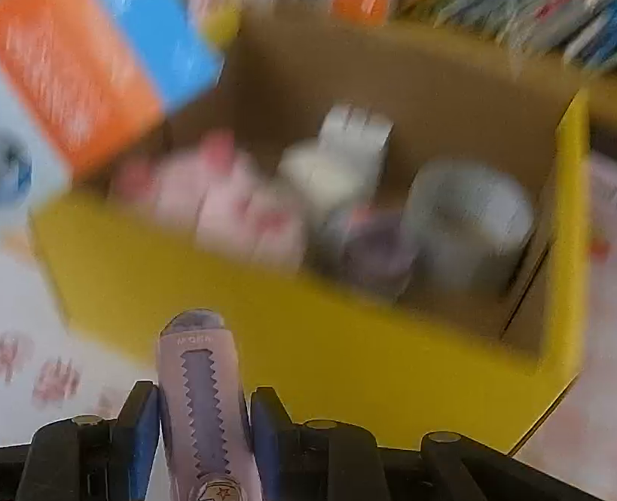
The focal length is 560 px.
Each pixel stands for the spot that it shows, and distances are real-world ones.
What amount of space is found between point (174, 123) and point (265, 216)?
105mm

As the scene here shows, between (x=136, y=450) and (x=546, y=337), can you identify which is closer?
(x=136, y=450)

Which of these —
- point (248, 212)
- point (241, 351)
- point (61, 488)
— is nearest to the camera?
point (61, 488)

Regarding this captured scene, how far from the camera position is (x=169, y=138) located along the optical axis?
334 millimetres

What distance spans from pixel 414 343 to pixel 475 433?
55 millimetres

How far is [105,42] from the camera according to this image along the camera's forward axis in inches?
5.28

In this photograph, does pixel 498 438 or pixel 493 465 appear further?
pixel 498 438

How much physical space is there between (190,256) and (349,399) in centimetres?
8.9

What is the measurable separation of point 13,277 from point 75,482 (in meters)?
0.31

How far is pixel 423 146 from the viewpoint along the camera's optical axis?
37.6cm

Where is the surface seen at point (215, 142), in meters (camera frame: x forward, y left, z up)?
(0.329, 0.054, 0.065)

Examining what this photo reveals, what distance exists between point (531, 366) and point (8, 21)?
0.19 m

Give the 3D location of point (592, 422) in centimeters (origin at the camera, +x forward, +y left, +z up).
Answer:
(29.6, -17.5, -9.8)

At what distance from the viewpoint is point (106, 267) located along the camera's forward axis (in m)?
0.24

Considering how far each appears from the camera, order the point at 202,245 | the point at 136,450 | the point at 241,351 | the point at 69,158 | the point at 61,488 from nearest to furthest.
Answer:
the point at 61,488 < the point at 136,450 < the point at 69,158 < the point at 202,245 < the point at 241,351

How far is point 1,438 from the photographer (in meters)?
0.25

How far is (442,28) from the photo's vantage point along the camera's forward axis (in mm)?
550

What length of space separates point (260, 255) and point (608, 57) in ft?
1.52

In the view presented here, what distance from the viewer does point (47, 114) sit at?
0.12m

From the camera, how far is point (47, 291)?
12.84 inches

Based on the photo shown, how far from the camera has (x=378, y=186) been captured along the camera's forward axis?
1.321 feet

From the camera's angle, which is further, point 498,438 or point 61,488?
point 498,438

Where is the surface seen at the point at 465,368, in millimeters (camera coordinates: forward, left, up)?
(188, -56, -40)
